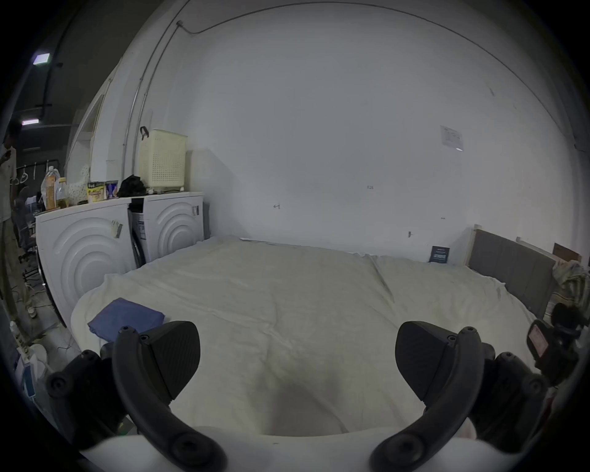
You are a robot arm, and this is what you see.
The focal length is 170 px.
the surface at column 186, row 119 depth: 127.9 centimeters
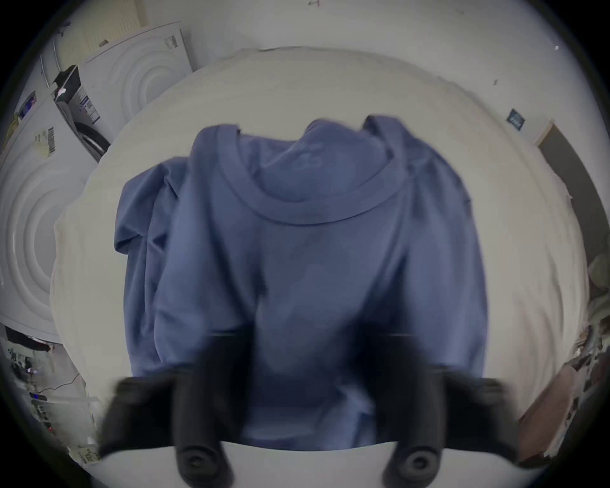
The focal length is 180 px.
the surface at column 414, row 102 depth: 20.5 centimeters
